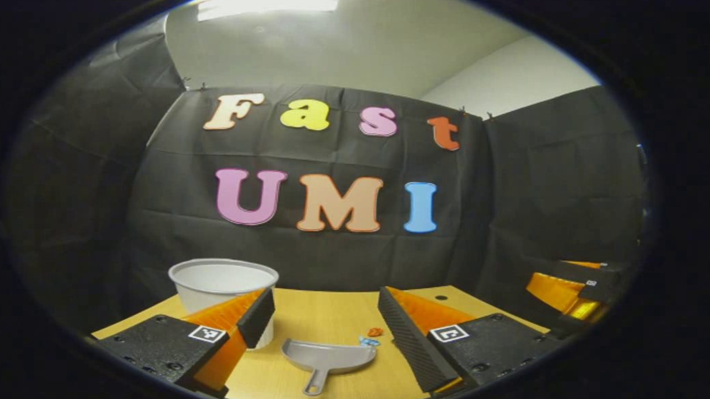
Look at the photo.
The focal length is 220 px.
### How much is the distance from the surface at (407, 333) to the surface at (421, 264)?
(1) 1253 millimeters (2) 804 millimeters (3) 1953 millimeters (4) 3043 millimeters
2

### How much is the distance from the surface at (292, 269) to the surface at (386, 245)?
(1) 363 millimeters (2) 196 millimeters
1

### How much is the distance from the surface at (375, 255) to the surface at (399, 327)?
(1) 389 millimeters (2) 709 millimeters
2

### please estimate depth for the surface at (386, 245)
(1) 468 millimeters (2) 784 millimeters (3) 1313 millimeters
2

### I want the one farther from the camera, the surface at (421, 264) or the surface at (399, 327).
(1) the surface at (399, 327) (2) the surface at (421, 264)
2

